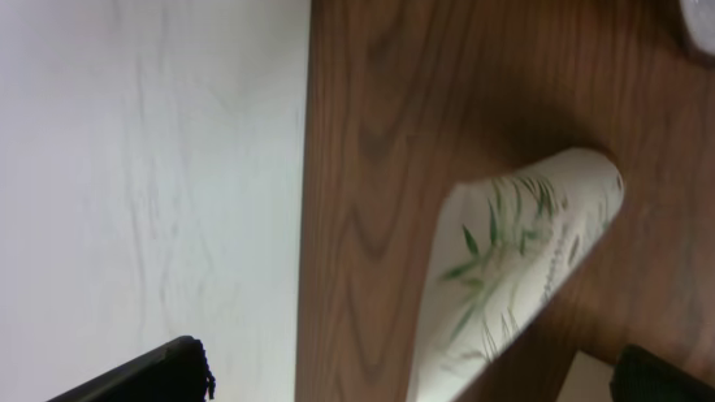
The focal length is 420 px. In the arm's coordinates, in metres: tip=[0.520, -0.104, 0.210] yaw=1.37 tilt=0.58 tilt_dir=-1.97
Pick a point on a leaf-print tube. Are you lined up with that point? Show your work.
Leaf-print tube: at (525, 219)
Spot straight below the gripper: (441, 339)
Gap right in the image ≈ 0.011 m
Gap up in the image ≈ 0.027 m
Image right, in the arm's axes = (cos(yaw), sin(yaw)) = (cos(1.37), sin(1.37)) = (0.199, 0.980)
Image up, in the arm's axes = (-sin(yaw), cos(yaw)) = (-0.980, 0.199)
Move = gap right × image right + gap up × image up = 0.011 × (0.199, 0.980) + 0.027 × (-0.980, 0.199) = (-0.024, 0.016) m
Goal = tip + move = (0.520, -0.104) + (-0.024, 0.016) = (0.496, -0.088) m
Length of the move = √((-0.024)² + 0.016²) = 0.029 m
Lined up (within 0.02 m)? 0.029 ≥ 0.02, so no
